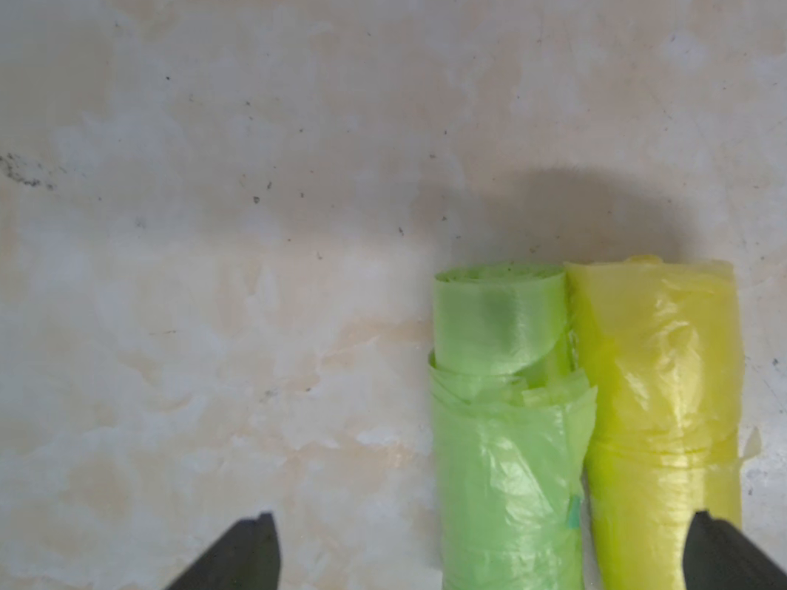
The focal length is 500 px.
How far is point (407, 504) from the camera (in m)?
0.21
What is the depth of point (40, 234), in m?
0.20
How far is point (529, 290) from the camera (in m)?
0.15
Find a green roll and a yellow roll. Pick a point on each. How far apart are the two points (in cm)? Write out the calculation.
Green roll: pixel (515, 404), depth ≈ 15.0 cm
Yellow roll: pixel (653, 314), depth ≈ 14.8 cm
Gap across the image ≈ 4.8 cm
Depth gap = 15.0 − 14.8 = 0.2 cm
Straight-line distance = √(gap across the image² + depth gap²) = √(4.8² + 0.2²) = 4.8 cm
